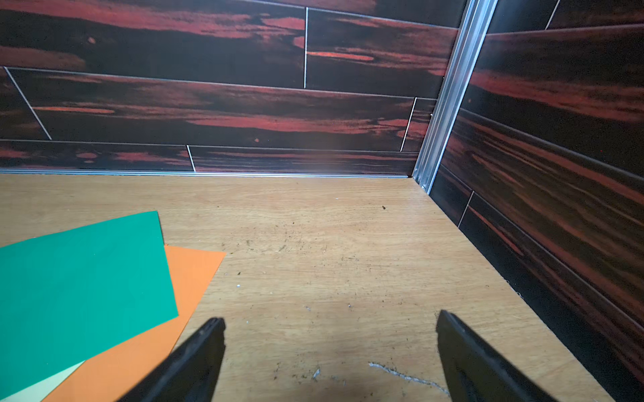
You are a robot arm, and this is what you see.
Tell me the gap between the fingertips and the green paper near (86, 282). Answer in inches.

11.1

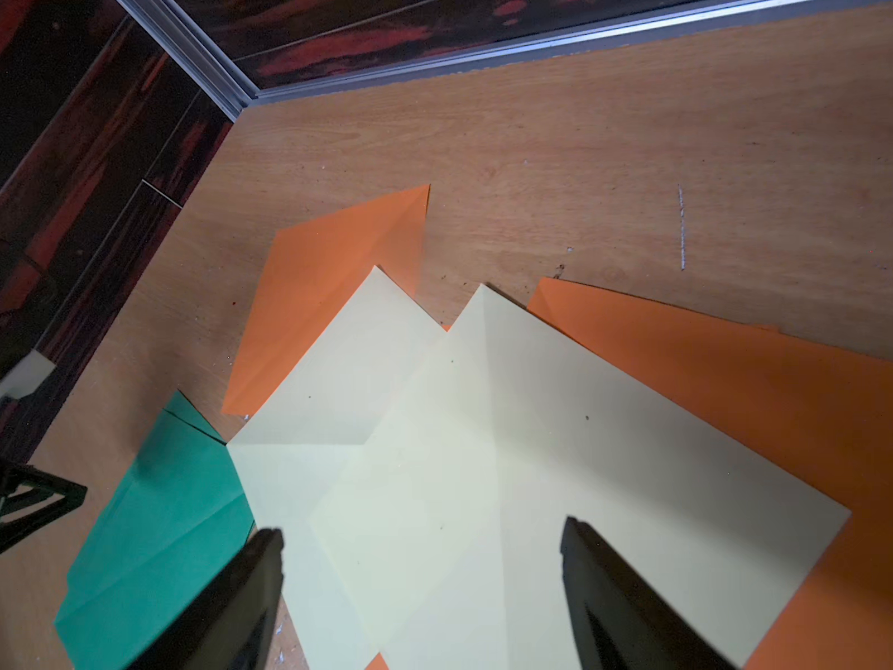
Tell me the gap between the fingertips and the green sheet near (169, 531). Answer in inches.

12.6

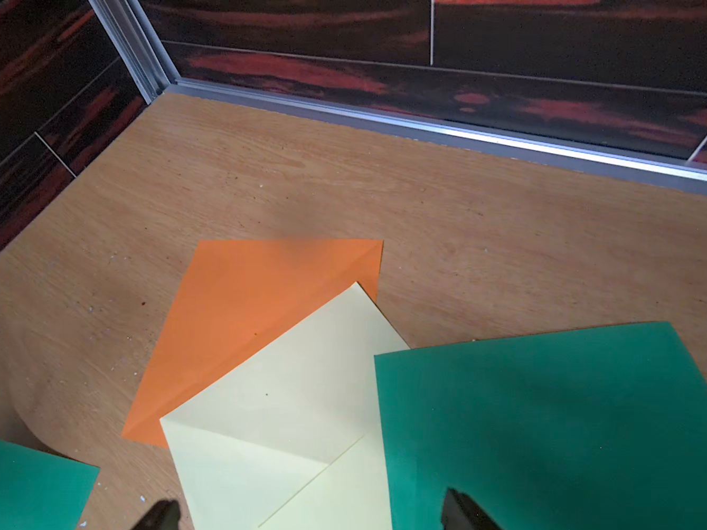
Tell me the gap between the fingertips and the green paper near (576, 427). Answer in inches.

8.0

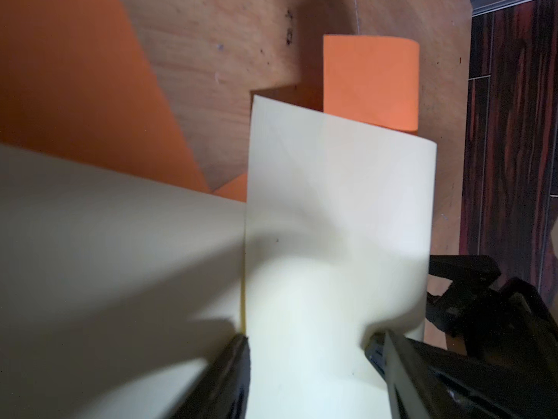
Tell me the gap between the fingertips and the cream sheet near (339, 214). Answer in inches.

1.8

